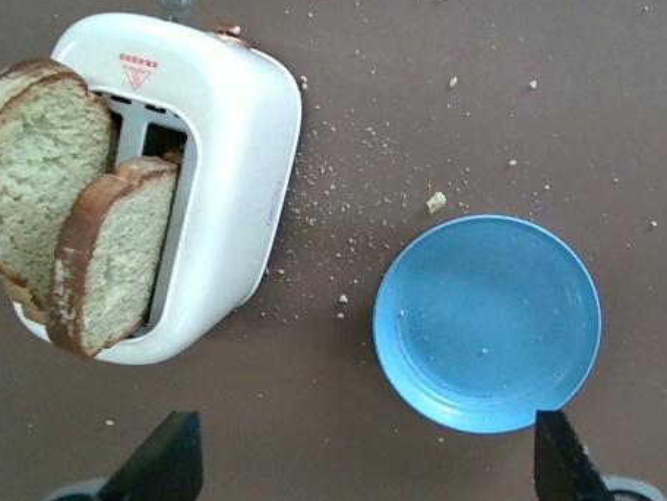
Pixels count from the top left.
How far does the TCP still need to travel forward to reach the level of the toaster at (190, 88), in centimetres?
18.1 cm
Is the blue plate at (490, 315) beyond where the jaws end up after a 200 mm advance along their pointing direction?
Yes
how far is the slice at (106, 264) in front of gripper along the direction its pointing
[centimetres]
13.2 cm
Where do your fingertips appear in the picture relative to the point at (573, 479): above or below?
Above
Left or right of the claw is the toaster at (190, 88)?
Left
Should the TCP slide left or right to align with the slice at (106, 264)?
Left
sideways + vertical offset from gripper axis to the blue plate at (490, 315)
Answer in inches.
Right 3.3 in; down 2.5 in
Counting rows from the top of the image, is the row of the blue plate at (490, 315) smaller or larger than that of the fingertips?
Smaller
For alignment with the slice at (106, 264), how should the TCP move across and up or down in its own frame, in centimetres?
Left 14.7 cm; up 2.2 cm
